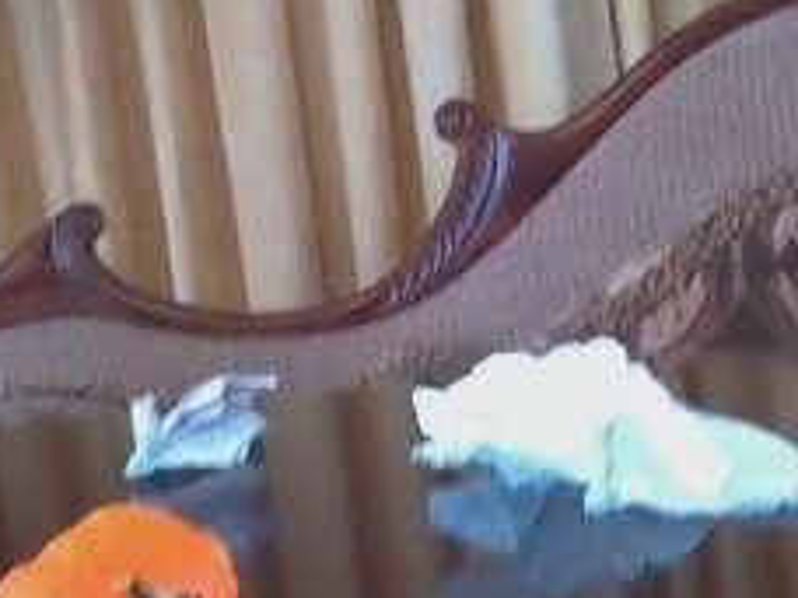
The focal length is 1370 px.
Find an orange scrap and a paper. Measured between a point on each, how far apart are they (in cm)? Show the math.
Orange scrap: pixel (120, 557), depth ~ 38.6 cm
Paper: pixel (572, 414), depth ~ 49.7 cm
Gap across the image ~ 14.6 cm
Depth gap = 49.7 - 38.6 = 11.1 cm
Distance = sqrt(gap across the image**2 + depth gap**2) = sqrt(14.6**2 + 11.1**2) = 18.3 cm
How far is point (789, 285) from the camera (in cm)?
155.6
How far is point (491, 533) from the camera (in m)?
0.444
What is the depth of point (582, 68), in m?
2.327
